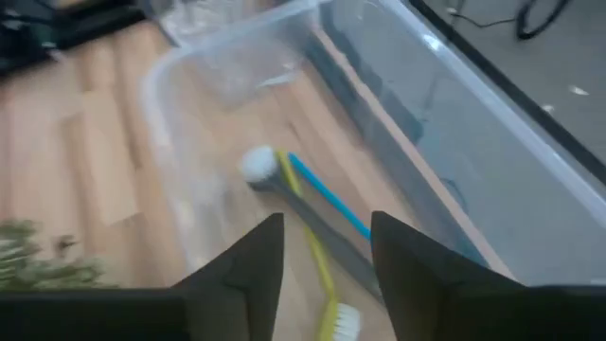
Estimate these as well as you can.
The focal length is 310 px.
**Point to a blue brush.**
331,198

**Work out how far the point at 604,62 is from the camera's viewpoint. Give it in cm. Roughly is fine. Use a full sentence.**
The photo places the point at 604,62 at a depth of 138 cm.

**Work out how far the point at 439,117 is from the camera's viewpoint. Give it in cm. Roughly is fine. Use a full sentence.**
The depth of the point at 439,117 is 21 cm.

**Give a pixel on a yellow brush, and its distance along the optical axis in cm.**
321,270, 27 cm

